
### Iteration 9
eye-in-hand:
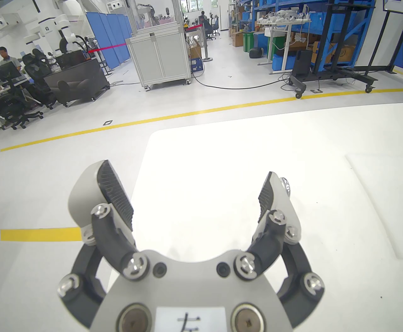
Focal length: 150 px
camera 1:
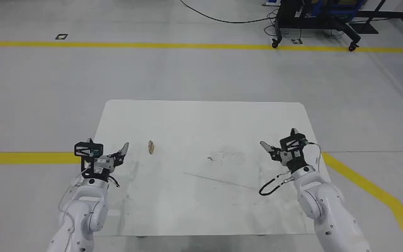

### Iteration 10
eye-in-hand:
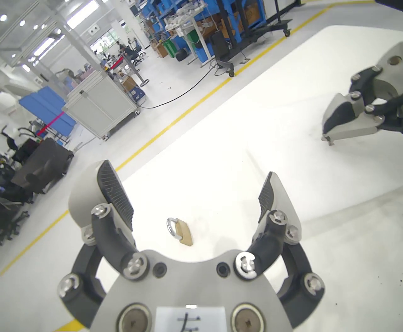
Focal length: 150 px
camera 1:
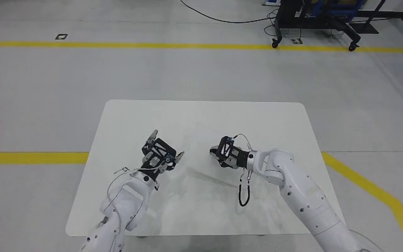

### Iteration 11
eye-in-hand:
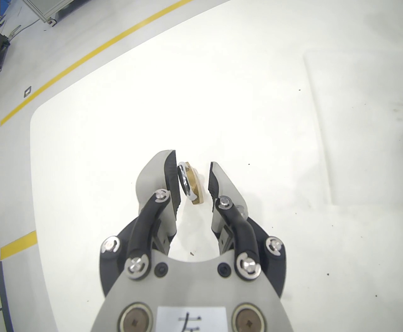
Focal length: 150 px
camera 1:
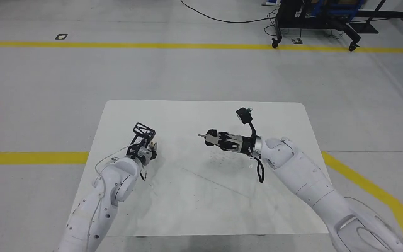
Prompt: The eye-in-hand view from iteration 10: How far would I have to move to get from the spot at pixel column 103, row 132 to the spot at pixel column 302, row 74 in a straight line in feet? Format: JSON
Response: {"answer_ft": 11.2}

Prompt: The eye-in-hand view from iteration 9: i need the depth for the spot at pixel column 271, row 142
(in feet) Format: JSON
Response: {"answer_ft": 1.2}

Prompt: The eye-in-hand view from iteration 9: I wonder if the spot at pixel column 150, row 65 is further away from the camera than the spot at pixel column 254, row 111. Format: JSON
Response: {"answer": true}

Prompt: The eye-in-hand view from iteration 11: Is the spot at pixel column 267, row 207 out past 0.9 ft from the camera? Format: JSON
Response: {"answer": false}

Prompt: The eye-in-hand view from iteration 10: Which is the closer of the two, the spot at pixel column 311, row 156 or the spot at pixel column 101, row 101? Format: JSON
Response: {"answer": "spot at pixel column 311, row 156"}

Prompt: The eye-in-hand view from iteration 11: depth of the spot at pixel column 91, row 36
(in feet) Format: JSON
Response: {"answer_ft": 5.1}

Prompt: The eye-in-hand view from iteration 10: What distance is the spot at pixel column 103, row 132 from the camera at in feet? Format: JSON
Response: {"answer_ft": 9.8}

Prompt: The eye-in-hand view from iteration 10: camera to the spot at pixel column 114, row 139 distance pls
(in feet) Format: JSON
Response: {"answer_ft": 9.5}

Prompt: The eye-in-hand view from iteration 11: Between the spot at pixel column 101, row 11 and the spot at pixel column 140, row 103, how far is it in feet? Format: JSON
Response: {"answer_ft": 8.3}

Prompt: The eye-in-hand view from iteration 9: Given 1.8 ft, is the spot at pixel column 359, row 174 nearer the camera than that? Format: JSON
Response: {"answer": true}

